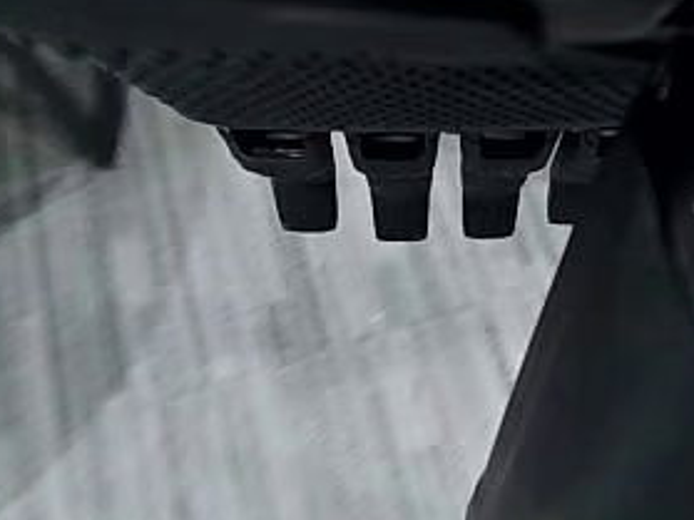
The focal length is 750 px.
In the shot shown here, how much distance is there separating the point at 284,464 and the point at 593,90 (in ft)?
2.007

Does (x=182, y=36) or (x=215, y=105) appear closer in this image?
(x=182, y=36)

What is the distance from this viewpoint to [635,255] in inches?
2.09

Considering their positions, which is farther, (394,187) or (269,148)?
(394,187)

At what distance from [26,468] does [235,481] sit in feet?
0.612

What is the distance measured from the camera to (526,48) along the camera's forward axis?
0.200 ft

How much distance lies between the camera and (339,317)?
69.1 cm

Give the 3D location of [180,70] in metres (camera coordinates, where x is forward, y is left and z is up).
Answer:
(0.080, 0.016, 0.019)

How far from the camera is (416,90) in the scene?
0.252 ft

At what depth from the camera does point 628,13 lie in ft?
0.177

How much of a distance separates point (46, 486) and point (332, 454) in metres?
0.249

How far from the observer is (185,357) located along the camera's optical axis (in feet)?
2.311

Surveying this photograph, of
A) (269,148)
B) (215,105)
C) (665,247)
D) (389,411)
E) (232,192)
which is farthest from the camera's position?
(232,192)

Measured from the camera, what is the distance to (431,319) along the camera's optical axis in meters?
0.673

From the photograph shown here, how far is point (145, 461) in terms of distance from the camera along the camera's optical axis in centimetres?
67.1

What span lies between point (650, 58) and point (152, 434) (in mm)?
671

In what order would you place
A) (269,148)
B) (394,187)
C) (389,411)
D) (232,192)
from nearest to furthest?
(269,148), (394,187), (389,411), (232,192)

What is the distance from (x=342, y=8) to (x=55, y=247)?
773mm

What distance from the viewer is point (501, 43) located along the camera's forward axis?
60 mm

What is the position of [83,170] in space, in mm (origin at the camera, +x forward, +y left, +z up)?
(810, 260, 87)

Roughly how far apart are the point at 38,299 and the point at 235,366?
208 millimetres

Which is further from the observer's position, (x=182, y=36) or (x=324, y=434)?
(x=324, y=434)

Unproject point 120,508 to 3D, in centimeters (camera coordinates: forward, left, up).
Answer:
(65.9, 18.9, -21.2)
